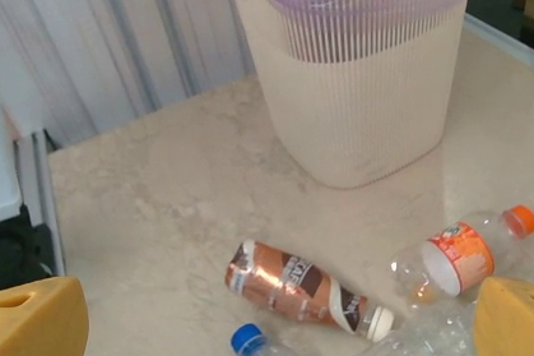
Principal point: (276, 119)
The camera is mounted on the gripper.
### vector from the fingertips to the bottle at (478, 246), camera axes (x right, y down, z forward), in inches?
(7.5, 3.4, 14.9)

